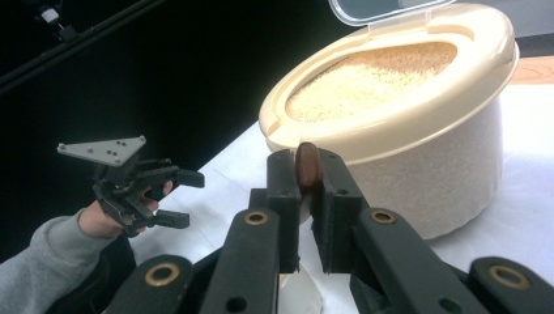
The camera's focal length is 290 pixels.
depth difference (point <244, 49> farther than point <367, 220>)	1246 millimetres.
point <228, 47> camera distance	1270 millimetres.
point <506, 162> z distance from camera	275 millimetres.
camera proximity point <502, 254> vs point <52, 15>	Point <502, 254>.
